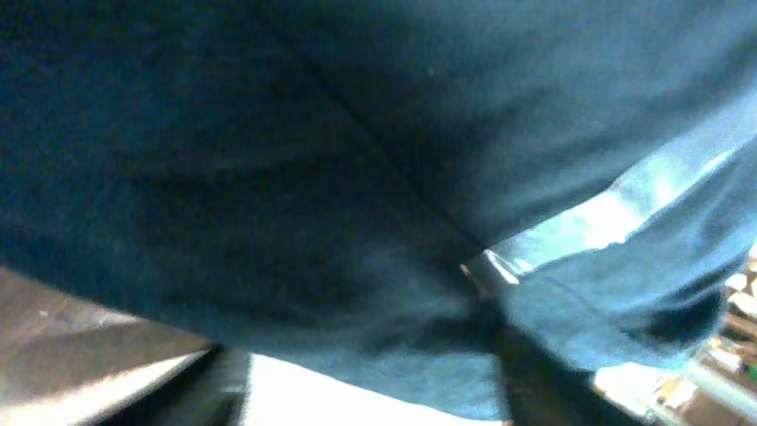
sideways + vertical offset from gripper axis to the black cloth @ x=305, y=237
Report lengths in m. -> 0.014 to the left and 0.032 up
